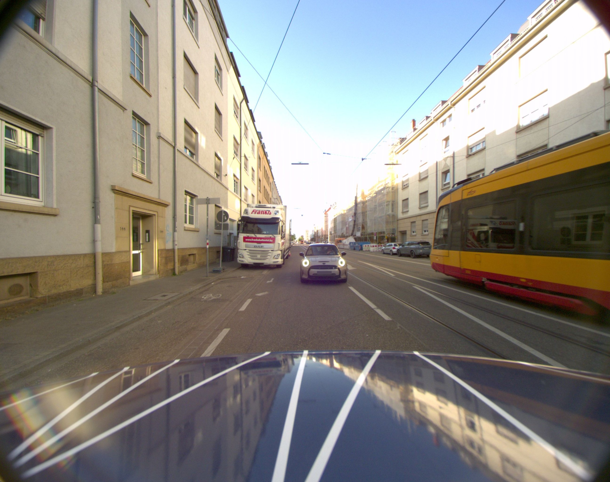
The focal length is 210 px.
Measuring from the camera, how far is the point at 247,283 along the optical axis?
27.9 ft

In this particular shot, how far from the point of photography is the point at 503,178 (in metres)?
5.23

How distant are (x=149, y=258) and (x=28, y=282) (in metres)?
3.61

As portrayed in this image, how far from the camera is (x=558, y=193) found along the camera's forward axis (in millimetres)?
4079

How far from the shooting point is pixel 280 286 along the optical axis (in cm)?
801

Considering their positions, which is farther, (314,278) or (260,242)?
(260,242)

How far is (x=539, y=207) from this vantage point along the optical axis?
4.42 meters

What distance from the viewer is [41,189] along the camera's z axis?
453 centimetres

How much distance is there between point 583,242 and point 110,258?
1202 cm

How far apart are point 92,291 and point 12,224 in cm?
215

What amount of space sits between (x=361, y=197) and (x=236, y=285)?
125ft

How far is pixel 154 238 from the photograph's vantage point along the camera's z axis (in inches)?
312

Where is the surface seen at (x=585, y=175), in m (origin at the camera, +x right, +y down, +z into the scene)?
(4.85, -1.18, 3.71)

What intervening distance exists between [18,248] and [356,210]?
44421 millimetres

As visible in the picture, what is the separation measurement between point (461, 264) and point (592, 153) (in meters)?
3.64

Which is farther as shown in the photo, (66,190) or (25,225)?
(66,190)

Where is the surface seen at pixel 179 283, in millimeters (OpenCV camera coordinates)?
(-4789, 1494, 8090)

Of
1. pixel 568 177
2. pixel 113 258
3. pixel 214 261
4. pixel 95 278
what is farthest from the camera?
pixel 214 261

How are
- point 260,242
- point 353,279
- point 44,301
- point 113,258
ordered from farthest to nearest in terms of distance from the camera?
point 260,242
point 353,279
point 113,258
point 44,301

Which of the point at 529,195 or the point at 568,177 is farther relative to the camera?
the point at 529,195

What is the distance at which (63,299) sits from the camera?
4.83 metres

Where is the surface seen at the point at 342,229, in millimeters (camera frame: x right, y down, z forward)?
(10211, -3923, 60819)

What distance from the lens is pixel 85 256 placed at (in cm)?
535
